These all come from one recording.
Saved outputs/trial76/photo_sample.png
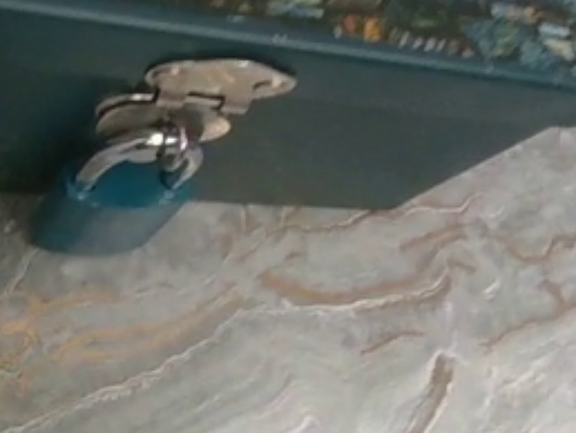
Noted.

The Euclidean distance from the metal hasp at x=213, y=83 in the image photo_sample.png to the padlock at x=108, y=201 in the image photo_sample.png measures 3.8 cm.
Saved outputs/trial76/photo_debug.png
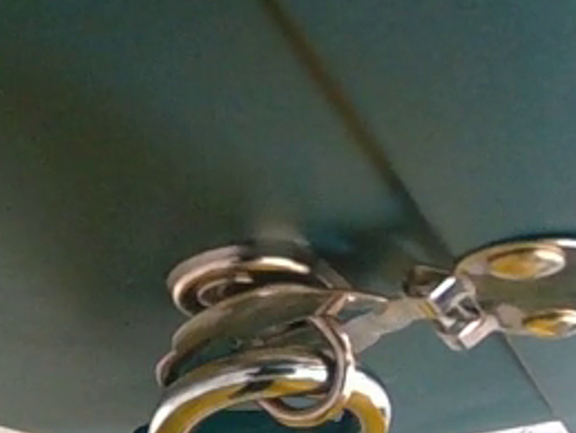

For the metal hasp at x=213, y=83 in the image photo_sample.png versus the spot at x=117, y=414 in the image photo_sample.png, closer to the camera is the metal hasp at x=213, y=83 in the image photo_sample.png.
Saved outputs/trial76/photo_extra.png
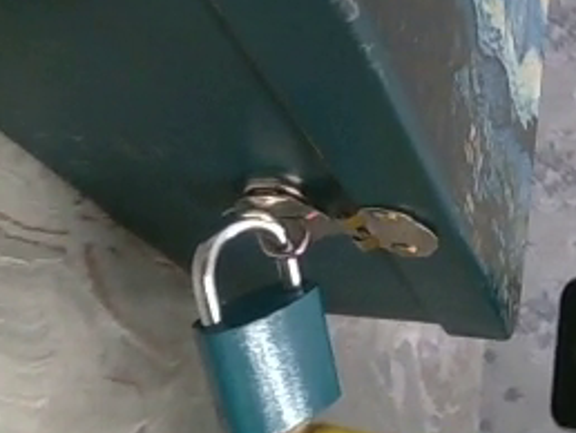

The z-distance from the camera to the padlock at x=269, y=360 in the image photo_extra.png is 15.8 cm.
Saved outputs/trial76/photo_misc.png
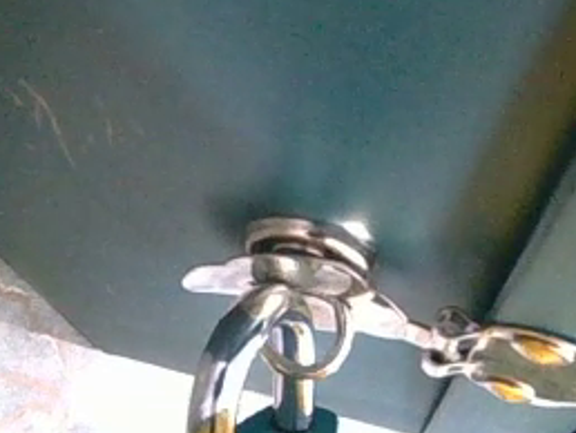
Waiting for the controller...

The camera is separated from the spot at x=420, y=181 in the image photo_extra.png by 13.4 cm.
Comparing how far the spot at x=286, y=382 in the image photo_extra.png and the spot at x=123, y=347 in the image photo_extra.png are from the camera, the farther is the spot at x=123, y=347 in the image photo_extra.png.
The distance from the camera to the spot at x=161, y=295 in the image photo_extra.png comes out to 20.8 cm.
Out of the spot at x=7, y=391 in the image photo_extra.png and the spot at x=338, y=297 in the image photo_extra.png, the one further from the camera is the spot at x=338, y=297 in the image photo_extra.png.
